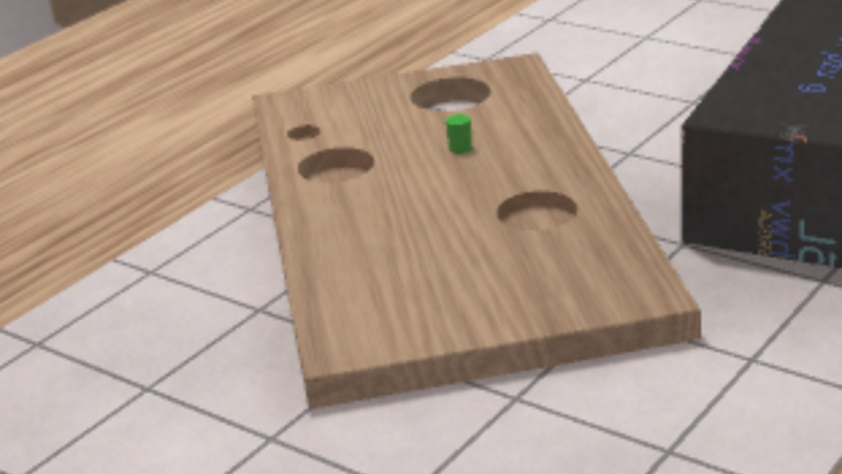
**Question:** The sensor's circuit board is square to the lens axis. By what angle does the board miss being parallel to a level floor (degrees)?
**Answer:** approx. 61°

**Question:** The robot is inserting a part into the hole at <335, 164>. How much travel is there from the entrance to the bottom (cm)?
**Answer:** approx. 0.8 cm

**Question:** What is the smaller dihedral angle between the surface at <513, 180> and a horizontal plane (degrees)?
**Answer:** approx. 1°

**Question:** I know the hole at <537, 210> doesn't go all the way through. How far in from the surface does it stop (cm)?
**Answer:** approx. 0.6 cm

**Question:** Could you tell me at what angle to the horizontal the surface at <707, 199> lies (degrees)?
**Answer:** approx. 90°

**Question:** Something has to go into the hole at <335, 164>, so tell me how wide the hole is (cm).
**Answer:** approx. 2.7 cm

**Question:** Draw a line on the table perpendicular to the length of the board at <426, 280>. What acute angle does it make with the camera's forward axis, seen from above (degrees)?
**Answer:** approx. 80°

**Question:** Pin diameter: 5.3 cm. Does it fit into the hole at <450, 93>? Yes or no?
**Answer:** no

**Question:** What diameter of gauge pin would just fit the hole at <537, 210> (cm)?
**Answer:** approx. 2.7 cm

